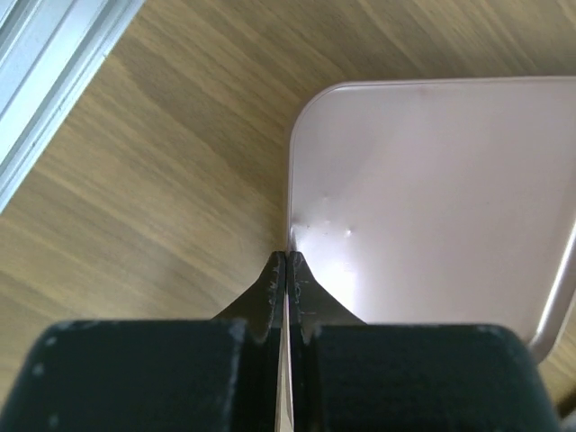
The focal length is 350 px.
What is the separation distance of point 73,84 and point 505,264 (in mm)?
246

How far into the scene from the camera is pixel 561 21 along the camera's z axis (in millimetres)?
172

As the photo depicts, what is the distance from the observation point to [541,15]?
170 mm

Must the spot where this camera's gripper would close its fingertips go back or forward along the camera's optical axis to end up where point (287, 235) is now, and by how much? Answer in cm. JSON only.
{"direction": "forward", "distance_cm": 3.1}

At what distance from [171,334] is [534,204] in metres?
0.23

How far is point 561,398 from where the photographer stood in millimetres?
283

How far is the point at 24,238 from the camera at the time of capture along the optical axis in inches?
6.46

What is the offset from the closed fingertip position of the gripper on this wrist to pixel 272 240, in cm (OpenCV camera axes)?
(-0.8, -0.6, 3.7)

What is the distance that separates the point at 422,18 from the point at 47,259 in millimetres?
212

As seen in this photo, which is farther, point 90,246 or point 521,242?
point 521,242

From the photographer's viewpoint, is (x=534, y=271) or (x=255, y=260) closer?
(x=255, y=260)

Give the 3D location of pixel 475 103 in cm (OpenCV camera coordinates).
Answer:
(9.1, -5.7, 17.2)

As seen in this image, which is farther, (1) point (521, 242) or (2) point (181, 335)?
(1) point (521, 242)

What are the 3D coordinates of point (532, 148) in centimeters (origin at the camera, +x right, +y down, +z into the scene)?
(12.9, -3.8, 18.6)

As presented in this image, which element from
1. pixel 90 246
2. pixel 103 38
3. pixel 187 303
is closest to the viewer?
pixel 103 38

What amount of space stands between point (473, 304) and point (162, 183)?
0.648 feet

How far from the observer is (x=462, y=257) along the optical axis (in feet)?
0.67

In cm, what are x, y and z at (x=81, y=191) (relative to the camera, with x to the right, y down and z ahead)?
(-9.7, -1.3, 16.1)

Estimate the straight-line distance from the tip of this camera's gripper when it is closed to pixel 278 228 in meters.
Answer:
0.04

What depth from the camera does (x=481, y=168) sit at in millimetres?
185

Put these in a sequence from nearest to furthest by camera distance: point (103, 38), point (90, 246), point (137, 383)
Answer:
point (137, 383), point (103, 38), point (90, 246)

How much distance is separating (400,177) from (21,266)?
0.19m

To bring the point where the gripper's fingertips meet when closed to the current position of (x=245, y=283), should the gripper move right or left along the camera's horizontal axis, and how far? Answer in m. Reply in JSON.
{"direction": "left", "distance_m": 0.023}

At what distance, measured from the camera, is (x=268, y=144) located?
0.551 feet

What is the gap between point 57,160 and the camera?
6.07 inches

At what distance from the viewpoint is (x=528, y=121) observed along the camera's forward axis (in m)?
0.18
